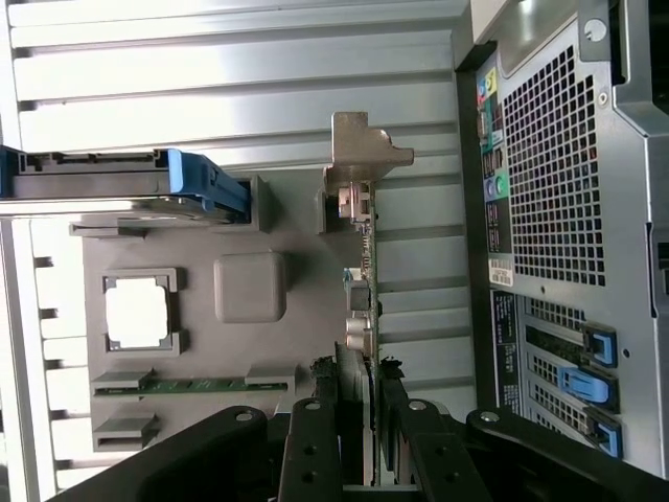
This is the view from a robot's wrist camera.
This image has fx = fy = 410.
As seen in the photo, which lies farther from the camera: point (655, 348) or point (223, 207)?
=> Point (223, 207)
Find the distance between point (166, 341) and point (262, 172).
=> ~14.4 centimeters
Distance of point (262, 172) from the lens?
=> ~31.2 centimeters
